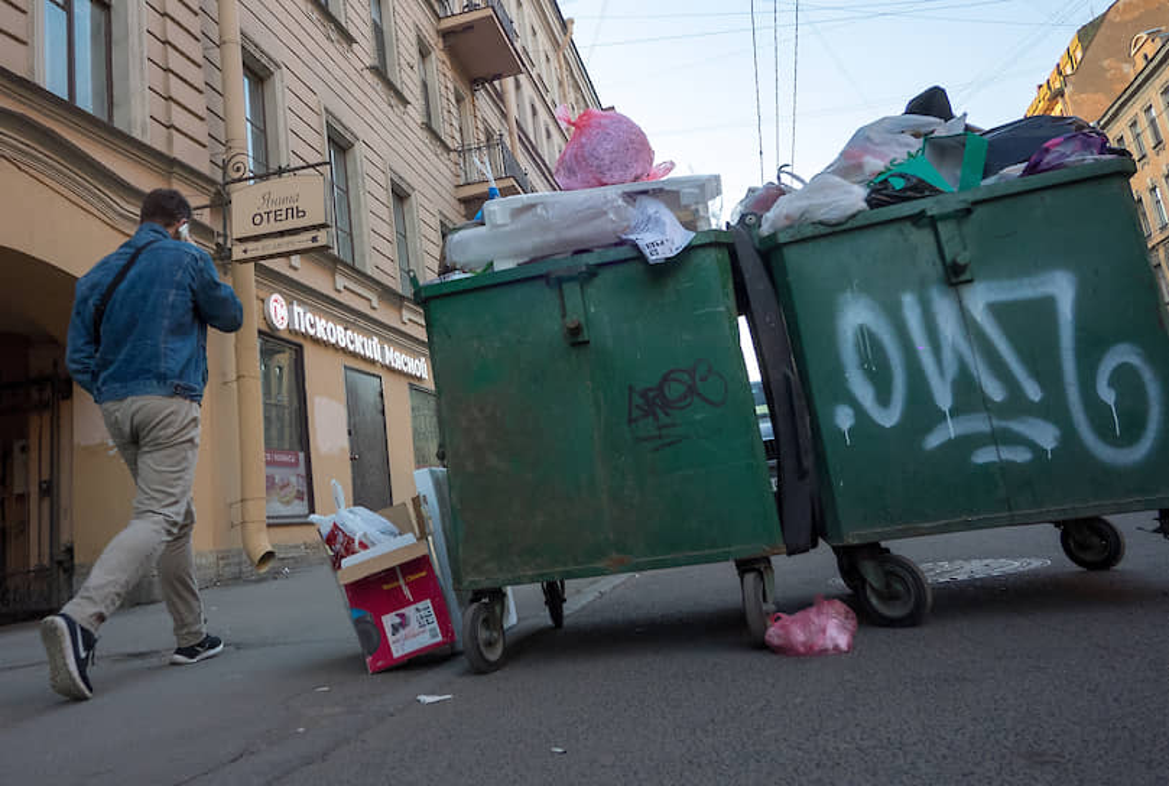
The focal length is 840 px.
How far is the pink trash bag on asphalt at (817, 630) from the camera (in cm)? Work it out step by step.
Opposite edges: (764, 634), (857, 624)
Physical size ≈ 31.9 cm
Size in pixels = √((857 − 764)² + (634 − 624)²) = 94 px
Depth = focal length × physical size ÷ size in pixels = 840 × 31.9 ÷ 94 = 285.1 cm
